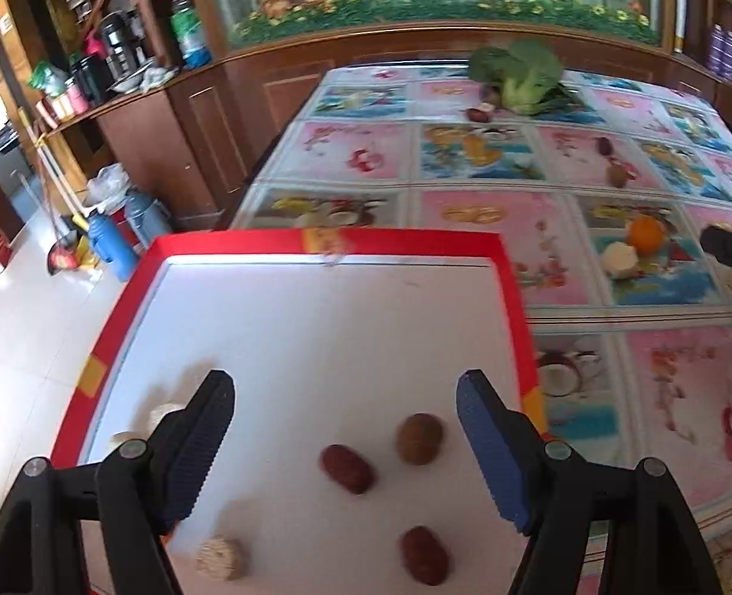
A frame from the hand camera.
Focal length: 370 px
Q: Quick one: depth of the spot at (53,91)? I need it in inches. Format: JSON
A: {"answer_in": 38.7}
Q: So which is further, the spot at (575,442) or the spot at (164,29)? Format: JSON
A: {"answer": "spot at (164,29)"}
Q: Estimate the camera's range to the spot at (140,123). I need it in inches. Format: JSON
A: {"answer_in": 43.9}
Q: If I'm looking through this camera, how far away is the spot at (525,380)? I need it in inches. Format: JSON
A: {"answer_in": 6.8}
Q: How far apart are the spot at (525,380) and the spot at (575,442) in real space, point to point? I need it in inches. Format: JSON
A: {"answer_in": 1.9}
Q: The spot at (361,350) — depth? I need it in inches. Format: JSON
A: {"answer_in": 8.3}
